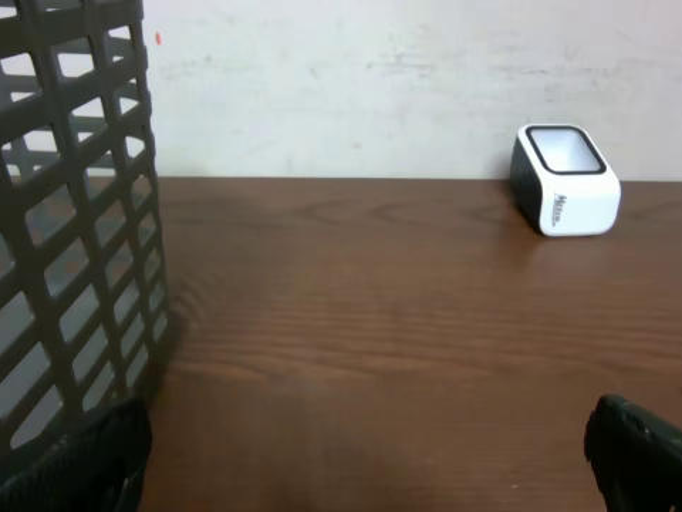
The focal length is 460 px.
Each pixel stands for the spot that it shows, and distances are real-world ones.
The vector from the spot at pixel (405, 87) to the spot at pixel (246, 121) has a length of 197 millimetres.
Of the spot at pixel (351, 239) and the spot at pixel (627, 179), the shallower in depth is the spot at pixel (351, 239).
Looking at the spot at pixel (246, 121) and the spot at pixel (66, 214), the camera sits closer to the spot at pixel (66, 214).
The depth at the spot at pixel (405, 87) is 546 millimetres.
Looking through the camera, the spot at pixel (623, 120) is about 565 millimetres away.
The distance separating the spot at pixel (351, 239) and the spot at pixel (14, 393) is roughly 339 millimetres.
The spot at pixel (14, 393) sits 165 millimetres from the camera.
